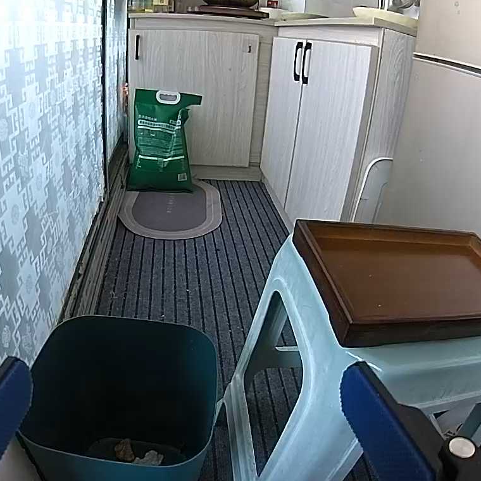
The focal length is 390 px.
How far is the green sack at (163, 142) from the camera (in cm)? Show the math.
Physical span: about 41.2 cm
Edges: (160, 190), (168, 91)
Span in pixels = sqrt((168 - 160)^2 + (190 - 91)^2) = 99 px
Depth = focal length * physical span / span in pixels = 390 * 41.2 / 99 = 162.3 cm
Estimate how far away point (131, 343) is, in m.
0.535
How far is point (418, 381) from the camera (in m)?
0.272
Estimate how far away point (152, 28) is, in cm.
136.6
